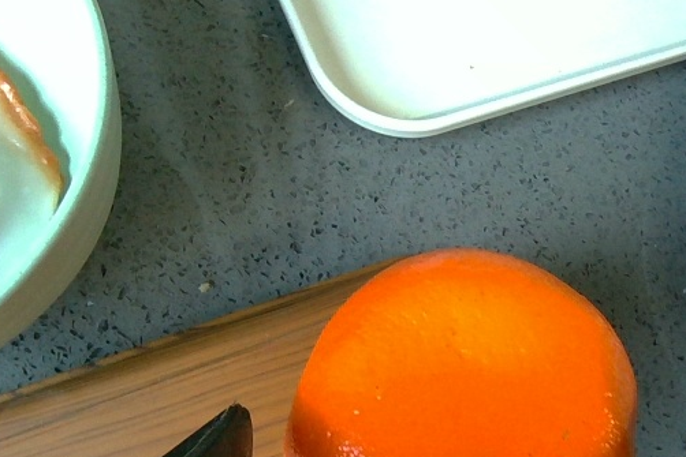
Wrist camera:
Q1. I need the distance between the fingertips and the orange. Tell me briefly.
A1. Looks like 0.012 metres.

